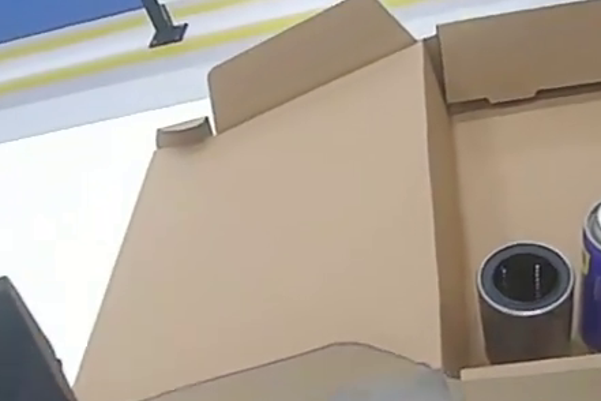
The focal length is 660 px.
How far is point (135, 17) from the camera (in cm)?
259.8
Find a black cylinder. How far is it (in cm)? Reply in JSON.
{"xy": [525, 287], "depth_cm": 36.7}
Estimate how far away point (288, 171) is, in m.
0.500
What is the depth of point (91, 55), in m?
2.580
